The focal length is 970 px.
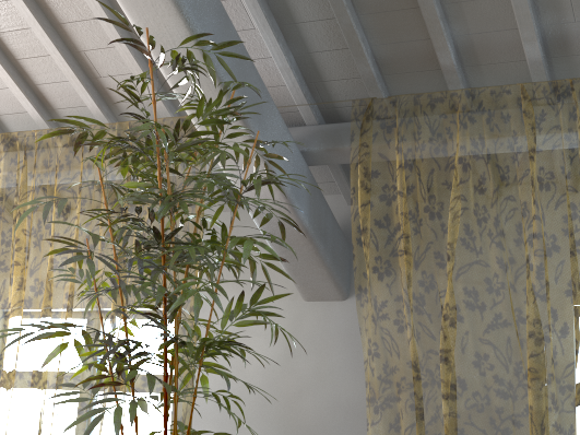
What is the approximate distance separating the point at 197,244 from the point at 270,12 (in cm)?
154

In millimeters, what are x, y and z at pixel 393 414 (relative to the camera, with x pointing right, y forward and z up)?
(1181, 11100, -2228)

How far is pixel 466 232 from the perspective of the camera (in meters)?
11.1

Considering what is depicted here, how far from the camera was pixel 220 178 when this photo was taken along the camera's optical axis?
402 centimetres

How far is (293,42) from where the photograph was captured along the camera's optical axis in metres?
4.94

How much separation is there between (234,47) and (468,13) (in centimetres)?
112

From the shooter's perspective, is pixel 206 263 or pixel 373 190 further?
pixel 373 190

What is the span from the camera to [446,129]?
438 inches

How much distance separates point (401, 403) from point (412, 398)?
0.61 meters

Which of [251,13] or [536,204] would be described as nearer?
[251,13]

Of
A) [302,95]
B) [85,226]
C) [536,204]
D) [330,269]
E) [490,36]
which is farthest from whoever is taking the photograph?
[85,226]

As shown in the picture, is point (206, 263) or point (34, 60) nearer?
point (206, 263)

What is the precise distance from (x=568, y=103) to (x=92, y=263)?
8.19m

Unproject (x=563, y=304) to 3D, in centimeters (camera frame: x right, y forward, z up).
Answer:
(296, 1045, -94)

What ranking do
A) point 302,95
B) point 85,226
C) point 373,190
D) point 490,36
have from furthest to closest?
point 85,226
point 373,190
point 302,95
point 490,36

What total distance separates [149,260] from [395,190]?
798 centimetres

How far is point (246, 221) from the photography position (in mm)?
6111

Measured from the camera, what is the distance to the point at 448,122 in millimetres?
11309

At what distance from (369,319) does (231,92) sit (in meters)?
5.90

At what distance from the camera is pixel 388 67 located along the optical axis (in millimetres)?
4922

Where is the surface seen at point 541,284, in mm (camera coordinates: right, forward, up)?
(2731, 10469, -730)

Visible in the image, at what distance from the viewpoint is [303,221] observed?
17.0ft

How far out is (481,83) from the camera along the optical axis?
4.86 meters
